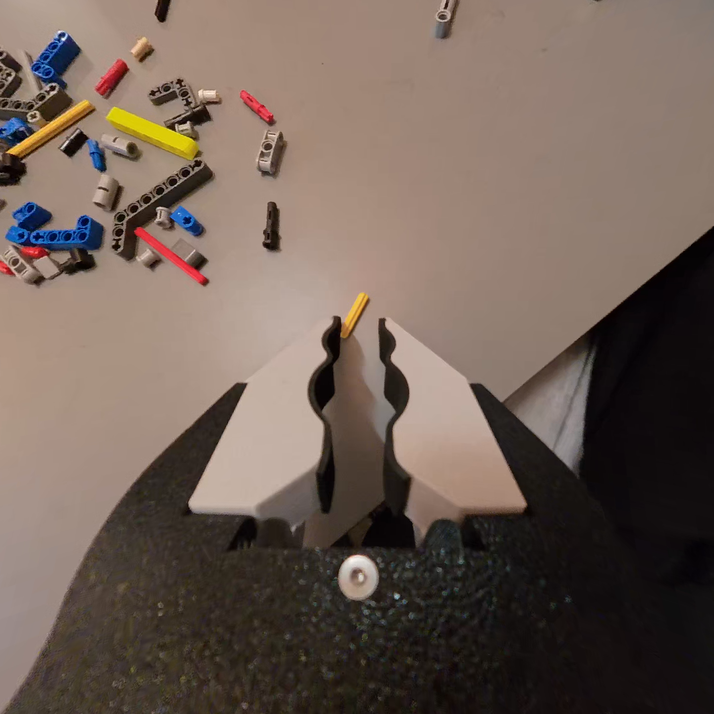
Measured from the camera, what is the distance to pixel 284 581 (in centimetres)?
5.0

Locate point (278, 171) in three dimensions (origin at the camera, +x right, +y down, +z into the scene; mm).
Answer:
(-42, -100, 174)

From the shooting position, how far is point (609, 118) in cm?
16.3

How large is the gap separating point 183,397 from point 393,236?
0.427ft

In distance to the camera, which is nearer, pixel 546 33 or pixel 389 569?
pixel 389 569

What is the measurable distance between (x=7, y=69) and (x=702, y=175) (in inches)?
15.11

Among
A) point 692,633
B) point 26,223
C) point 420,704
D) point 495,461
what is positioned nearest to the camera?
point 420,704

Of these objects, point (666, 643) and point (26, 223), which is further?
point (26, 223)

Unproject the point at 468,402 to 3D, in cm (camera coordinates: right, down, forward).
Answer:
(3.1, 1.3, 8.9)

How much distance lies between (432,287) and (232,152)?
13.2cm

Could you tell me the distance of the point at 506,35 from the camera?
176 mm

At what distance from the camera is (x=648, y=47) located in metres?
0.17

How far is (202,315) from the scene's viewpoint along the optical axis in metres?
0.16

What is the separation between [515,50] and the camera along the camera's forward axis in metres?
0.17

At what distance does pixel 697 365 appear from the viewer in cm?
13.8

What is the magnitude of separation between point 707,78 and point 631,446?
192 millimetres

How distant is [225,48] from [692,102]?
0.25 meters

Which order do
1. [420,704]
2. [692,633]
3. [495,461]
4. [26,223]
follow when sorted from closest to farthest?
1. [420,704]
2. [495,461]
3. [692,633]
4. [26,223]

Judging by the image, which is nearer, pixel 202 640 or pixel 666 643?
pixel 202 640

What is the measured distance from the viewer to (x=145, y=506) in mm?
64

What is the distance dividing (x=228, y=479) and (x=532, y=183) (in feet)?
0.61

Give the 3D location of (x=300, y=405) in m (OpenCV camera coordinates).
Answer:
(-0.015, 0.013, 0.088)

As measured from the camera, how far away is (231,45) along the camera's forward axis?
189 mm
